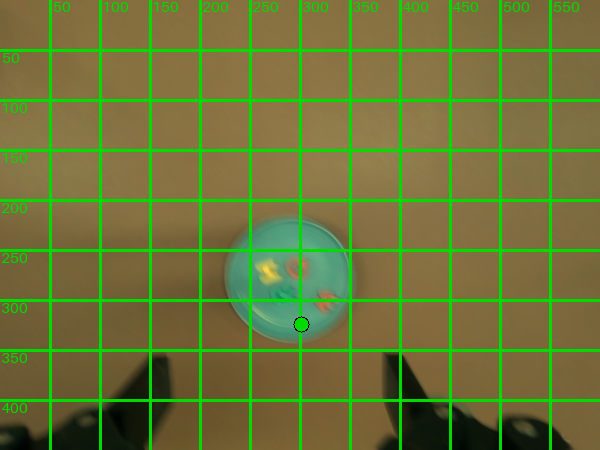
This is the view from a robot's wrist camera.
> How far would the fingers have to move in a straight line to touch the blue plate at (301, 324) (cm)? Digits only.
43.7
